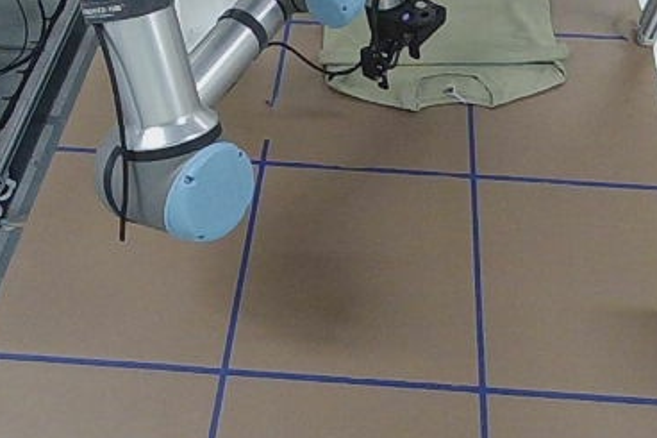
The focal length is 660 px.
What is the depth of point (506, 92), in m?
1.351
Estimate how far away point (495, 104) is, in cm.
133.2
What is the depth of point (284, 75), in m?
1.385
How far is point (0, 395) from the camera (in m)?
0.996
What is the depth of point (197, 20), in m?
1.425
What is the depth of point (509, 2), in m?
1.488
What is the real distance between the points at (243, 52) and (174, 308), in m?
0.434
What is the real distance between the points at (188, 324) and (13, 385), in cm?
27.2
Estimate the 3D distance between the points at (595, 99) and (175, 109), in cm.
94.5
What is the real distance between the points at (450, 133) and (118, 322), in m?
0.697
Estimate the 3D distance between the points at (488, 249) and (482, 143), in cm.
23.3
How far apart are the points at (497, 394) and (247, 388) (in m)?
0.380
